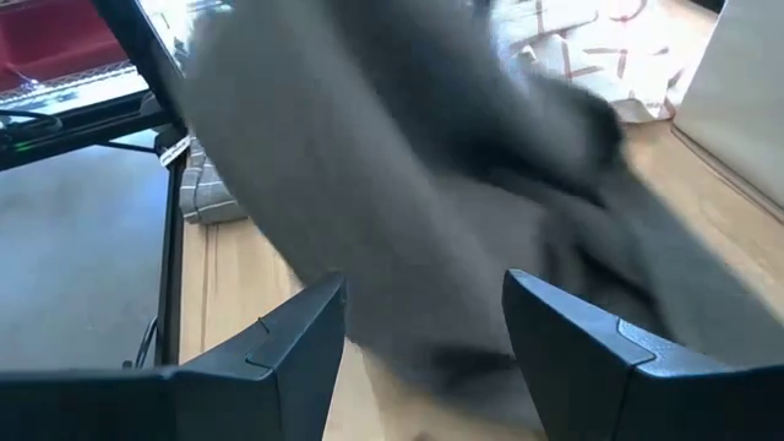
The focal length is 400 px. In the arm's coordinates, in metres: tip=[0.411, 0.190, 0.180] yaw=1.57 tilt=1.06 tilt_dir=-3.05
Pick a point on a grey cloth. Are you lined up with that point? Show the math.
Grey cloth: pixel (208, 202)
Where the gripper would land if lowered straight down: (453, 439)
Gap right in the picture ≈ -0.210 m
Gap up in the picture ≈ 0.199 m
Picture right, in the arm's axes = (cos(yaw), sin(yaw)) = (cos(1.57), sin(1.57)) = (0.001, 1.000)
Picture up, in the arm's axes = (-sin(yaw), cos(yaw)) = (-1.000, 0.001)
Move = gap right × picture right + gap up × picture up = -0.210 × (0.001, 1.000) + 0.199 × (-1.000, 0.001) = (-0.199, -0.210) m
Goal = tip + move = (0.411, 0.190) + (-0.199, -0.210) = (0.212, -0.020) m
Length of the move = √((-0.199)² + (-0.210)²) = 0.289 m
Lined up (within 0.02 m)? 0.289 ≥ 0.02, so no
